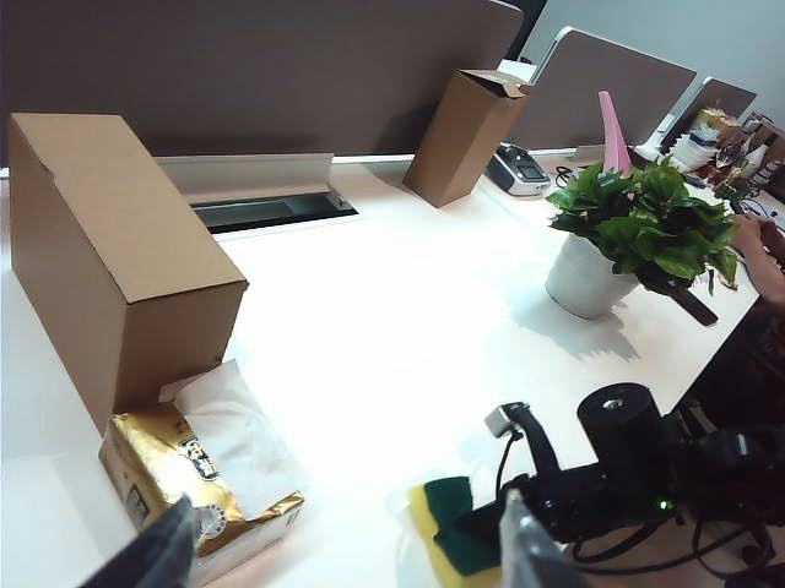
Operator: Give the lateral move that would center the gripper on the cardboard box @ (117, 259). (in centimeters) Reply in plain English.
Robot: The side-to-side move that centers the gripper on the cardboard box @ (117, 259) is 19.4 cm left.
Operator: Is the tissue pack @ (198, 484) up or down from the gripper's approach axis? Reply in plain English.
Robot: To aim directly at the tissue pack @ (198, 484), the end effector must shift, in its own frame, down.
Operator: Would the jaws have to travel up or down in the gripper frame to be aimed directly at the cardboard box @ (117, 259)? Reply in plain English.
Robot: In the gripper's frame, pointing straight at the cardboard box @ (117, 259) requires the gripper to move down.
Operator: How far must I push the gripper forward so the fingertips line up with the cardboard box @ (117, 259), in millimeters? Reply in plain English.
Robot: Only counting the approach direction, the cardboard box @ (117, 259) is forward of the fingertip plane by 289 mm.
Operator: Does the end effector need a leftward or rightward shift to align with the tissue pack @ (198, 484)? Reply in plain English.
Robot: Horizontally, the tissue pack @ (198, 484) is offset from the gripper to the left.
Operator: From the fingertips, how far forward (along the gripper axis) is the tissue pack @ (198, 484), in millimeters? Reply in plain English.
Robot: Along the tool axis, the tissue pack @ (198, 484) sits beyond the tool tip by 227 mm.
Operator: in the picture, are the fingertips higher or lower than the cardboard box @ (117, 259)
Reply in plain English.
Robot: In the picture, the fingertips appear lower than the cardboard box @ (117, 259).
